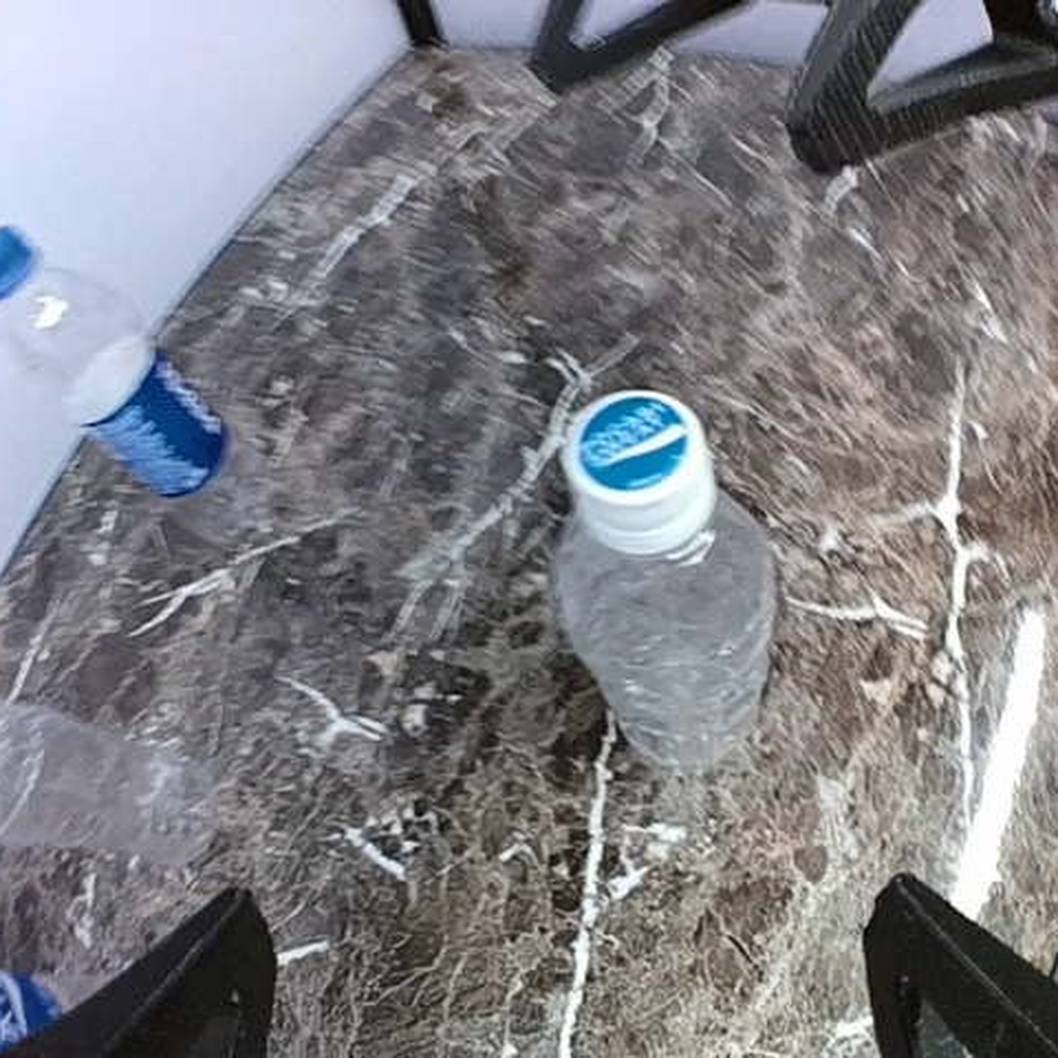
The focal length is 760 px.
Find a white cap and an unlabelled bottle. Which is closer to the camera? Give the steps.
White cap: pixel (640, 468), depth ≈ 15.5 cm
Unlabelled bottle: pixel (3, 772), depth ≈ 21.9 cm
Comparison: 15.5 < 21.9
Closer to the camera: white cap
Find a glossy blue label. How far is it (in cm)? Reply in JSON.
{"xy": [164, 435], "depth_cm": 34.0}
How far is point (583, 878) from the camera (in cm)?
31.4
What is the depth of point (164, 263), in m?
0.57
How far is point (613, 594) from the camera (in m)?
0.19
